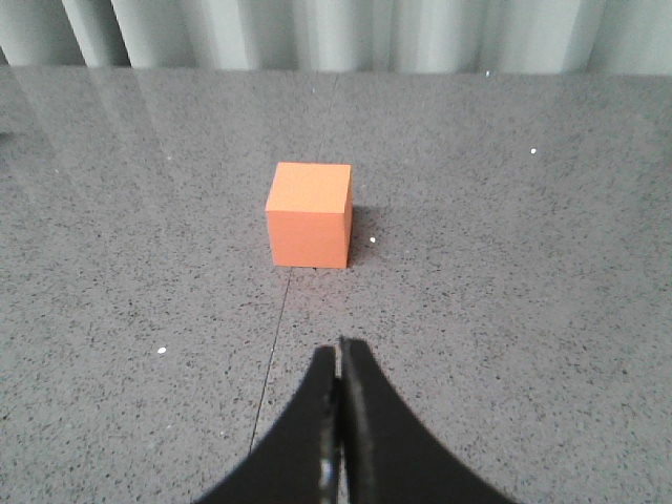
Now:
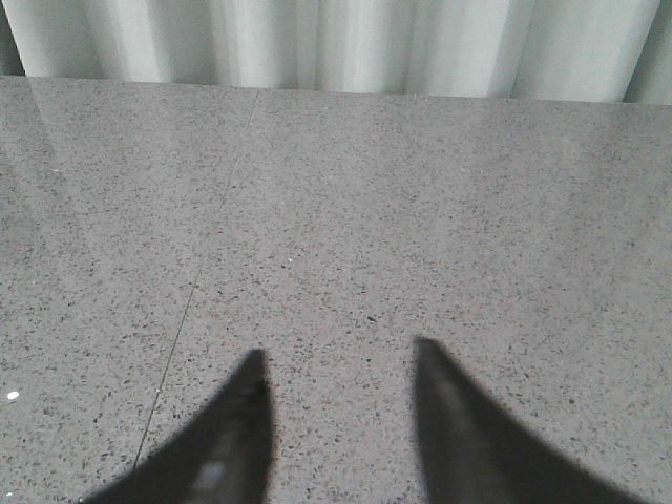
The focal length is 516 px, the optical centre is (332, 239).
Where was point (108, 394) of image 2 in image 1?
[234, 351]
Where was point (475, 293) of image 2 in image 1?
[540, 272]
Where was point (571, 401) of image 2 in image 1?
[624, 372]
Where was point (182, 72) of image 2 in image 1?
[267, 59]
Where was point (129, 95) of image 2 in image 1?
[222, 83]
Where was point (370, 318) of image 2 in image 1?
[444, 294]
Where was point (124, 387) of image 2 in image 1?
[245, 346]
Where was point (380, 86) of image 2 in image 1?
[453, 66]
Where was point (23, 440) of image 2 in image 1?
[174, 386]
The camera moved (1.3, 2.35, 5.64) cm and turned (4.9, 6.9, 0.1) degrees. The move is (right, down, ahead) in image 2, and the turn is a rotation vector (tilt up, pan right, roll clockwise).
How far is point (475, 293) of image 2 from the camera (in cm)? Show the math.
Match in image 1: (540, 272)
Lens distortion: small
With the camera's turn undone = (540, 272) rotated by (-4.9, -6.9, -0.1) degrees = (472, 314)
Parallax in y = 314 - 293 = 21 px
Pixels from centre = 314 - 239 = 75 px
Depth = (focal length * move down - pixels from centre * move ahead) / parallax = (516 * 2.35 - 75 * 5.64) / 21 = (1212.6 - 423) / 21 = 789.6 / 21 = 37.6 cm
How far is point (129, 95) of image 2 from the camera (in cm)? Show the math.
Match in image 1: (222, 83)
Lens distortion: small
With the camera's turn undone = (222, 83) rotated by (-4.9, -6.9, -0.1) degrees = (158, 126)
Parallax in y = 126 - 95 = 31 px
Pixels from centre = 126 - 239 = -113 px
Depth = (focal length * move down - pixels from centre * move ahead) / parallax = (516 * 2.35 - (-113) * 5.64) / 31 = (1212.6 - (-637.32)) / 31 = 1849.92 / 31 = 59.7 cm
